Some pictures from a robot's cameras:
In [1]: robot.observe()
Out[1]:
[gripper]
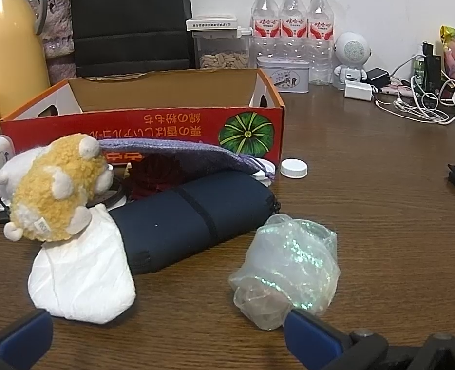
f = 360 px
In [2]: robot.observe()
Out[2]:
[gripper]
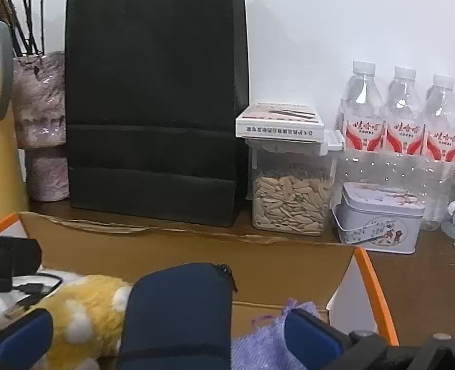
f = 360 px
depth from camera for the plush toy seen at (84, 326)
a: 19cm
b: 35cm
a
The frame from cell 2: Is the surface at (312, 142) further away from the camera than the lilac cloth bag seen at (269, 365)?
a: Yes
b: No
a
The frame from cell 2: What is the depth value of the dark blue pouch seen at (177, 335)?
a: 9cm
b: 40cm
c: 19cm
c
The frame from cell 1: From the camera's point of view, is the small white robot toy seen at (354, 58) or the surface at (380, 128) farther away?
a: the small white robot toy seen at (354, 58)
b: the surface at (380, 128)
a
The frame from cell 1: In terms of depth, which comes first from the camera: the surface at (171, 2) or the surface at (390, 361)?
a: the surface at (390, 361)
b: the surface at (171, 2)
a
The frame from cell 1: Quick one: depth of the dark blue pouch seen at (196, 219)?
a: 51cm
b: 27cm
b
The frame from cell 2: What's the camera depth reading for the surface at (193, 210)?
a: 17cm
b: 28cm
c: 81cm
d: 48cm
d
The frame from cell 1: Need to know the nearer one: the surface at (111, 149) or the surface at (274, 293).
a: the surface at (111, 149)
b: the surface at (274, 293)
b
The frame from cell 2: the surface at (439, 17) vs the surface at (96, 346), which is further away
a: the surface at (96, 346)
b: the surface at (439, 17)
b
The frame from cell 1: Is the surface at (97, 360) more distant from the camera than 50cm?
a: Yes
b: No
b
